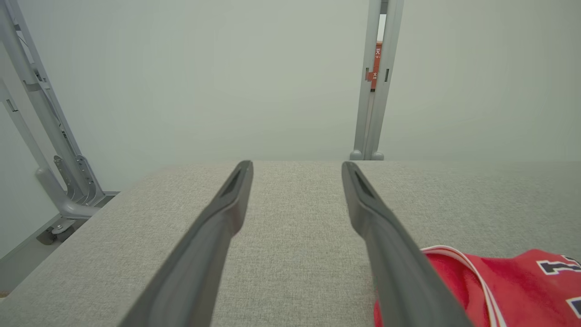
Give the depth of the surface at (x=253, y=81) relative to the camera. It's 653 mm away.
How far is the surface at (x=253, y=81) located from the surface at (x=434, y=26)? Around 501 mm, point to point.
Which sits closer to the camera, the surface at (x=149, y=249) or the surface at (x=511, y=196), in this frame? Looks like the surface at (x=149, y=249).
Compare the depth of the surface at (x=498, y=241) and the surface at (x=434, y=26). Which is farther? The surface at (x=434, y=26).
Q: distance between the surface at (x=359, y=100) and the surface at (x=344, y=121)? It's about 77 mm.
